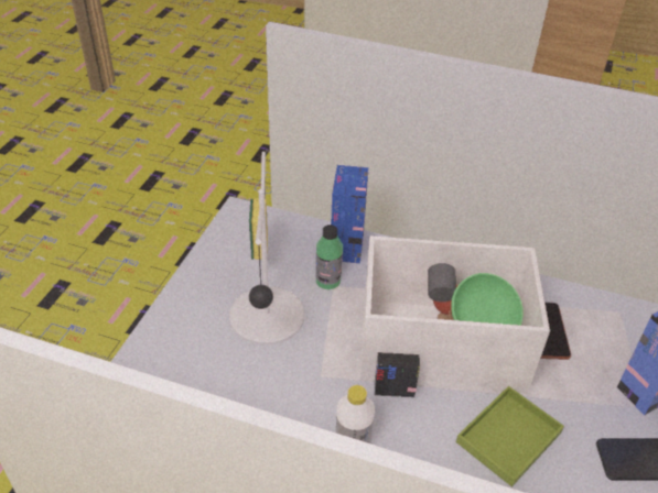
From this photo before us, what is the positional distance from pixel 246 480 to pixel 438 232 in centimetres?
113.7

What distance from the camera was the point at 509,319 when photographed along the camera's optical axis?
4.339 feet

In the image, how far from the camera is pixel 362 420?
115.6 centimetres

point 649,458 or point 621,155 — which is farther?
point 621,155

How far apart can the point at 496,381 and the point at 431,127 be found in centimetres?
66.0

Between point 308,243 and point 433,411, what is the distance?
0.480 metres

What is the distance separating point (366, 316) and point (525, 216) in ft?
2.385

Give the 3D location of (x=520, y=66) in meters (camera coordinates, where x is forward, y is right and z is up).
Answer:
(2.750, 0.709, 0.666)

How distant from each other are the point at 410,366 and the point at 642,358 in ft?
1.289

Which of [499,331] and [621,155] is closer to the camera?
[499,331]

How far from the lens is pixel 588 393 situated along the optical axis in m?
1.329

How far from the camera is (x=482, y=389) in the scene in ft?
4.352

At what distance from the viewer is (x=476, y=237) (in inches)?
74.18

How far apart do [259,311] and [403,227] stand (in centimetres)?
63.3

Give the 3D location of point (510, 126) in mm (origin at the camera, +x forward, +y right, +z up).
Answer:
(1648, 403, 267)

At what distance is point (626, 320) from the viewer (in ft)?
4.790

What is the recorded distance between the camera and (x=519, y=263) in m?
1.374

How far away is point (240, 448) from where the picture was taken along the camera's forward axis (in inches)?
33.38

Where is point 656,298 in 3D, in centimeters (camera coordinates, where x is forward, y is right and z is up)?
(182.0, 80.3, -12.8)

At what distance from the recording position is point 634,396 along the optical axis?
130.4cm
